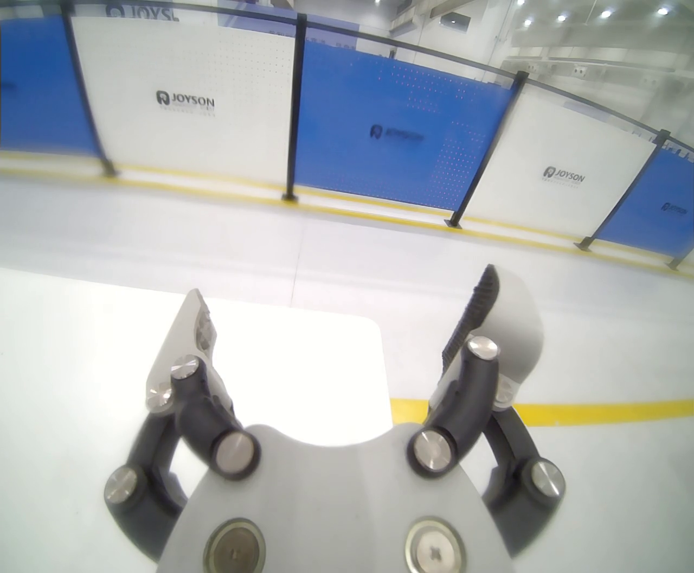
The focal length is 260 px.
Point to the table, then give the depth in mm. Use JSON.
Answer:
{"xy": [81, 325], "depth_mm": 381}

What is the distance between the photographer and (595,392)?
1175 mm

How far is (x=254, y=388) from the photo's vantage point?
36.3cm

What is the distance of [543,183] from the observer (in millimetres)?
2141

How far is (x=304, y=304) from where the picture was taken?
1.335 metres

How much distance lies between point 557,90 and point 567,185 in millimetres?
819

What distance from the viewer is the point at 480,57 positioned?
1764mm

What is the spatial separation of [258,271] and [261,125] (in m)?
1.107

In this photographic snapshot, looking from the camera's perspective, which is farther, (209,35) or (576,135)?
(576,135)

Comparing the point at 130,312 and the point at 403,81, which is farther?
the point at 403,81

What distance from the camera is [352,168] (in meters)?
2.023

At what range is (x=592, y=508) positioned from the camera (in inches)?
32.29

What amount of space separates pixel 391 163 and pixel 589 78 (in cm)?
159.1

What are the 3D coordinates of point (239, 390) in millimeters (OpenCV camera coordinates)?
(-144, 161, 357)

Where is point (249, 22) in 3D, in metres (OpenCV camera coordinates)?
(-0.564, -1.514, 1.471)

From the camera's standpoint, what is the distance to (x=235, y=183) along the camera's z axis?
2.090 m

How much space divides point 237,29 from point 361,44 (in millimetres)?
757

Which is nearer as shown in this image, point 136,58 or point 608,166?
point 136,58
